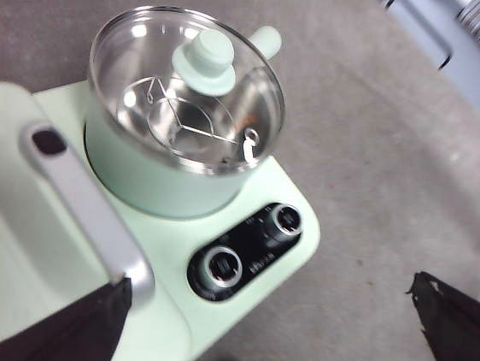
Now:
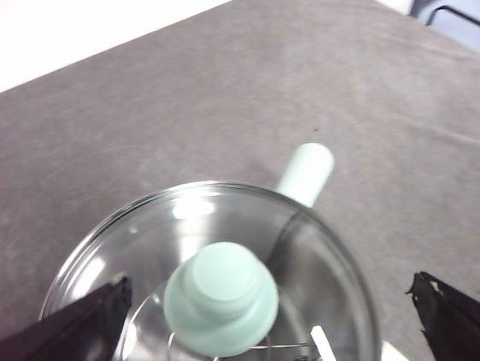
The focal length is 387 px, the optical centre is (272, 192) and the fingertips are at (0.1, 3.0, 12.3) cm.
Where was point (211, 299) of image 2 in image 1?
[206, 54]
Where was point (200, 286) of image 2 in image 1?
[203, 43]
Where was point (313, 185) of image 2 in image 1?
[268, 50]
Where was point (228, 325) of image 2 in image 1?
[208, 77]
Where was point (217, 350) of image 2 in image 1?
[198, 88]
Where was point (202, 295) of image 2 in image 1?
[203, 48]
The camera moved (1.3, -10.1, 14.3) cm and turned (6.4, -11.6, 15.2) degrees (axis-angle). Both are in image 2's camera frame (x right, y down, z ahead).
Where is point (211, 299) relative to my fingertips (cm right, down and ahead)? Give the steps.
Same point in image 1: (206, 54)
Lens distortion: small
Corrected for the turn = (206, 54) rotated by (-6.4, 11.6, -15.2) degrees = (258, 114)
Disparity in y = 114 − 299 = -185 px
Pixels from centre = 114 − 192 = -78 px
Depth = (focal length × move down − pixels from centre × move ahead) / disparity = (387 × (-10.1) − (-78) × 14.3) / (-185) = (-3908.7 − (-1115.4)) / (-185) = -2793.3 / (-185) = 15.1 cm
Right of the camera = (x − centre x) × depth / focal length = (211 − 272) × 15.1 / 387 = -2.4 cm
Down from the camera = (y − centre y) × depth / focal length = (299 − 192) × 15.1 / 387 = 4.2 cm
From the fingertips = (right, down, depth) − fingertips = (-2.4, 4.2, 15.1) − (0.1, 3.0, 12.3) = (-2.5, 1.2, 2.8) cm
Is that point where the fingertips would close? no
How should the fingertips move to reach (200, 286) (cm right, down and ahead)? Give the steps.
Same point in image 1: (203, 43)
Lens distortion: small
Corrected for the turn = (203, 43) rotated by (-6.4, 11.6, -15.2) degrees = (253, 105)
Disparity in y = 105 − 286 = -181 px
Pixels from centre = 105 − 192 = -87 px
Depth = (focal length × move down − pixels from centre × move ahead) / disparity = (387 × (-10.1) − (-87) × 14.3) / (-181) = (-3908.7 − (-1244.1)) / (-181) = -2664.6 / (-181) = 14.7 cm
Right of the camera = (x − centre x) × depth / focal length = (200 − 272) × 14.7 / 387 = -2.7 cm
Down from the camera = (y − centre y) × depth / focal length = (286 − 192) × 14.7 / 387 = 3.6 cm
From the fingertips = (right, down, depth) − fingertips = (-2.7, 3.6, 14.7) − (0.1, 3.0, 12.3) = (-2.8, 0.6, 2.4) cm
Is that point where the fingertips would close? no
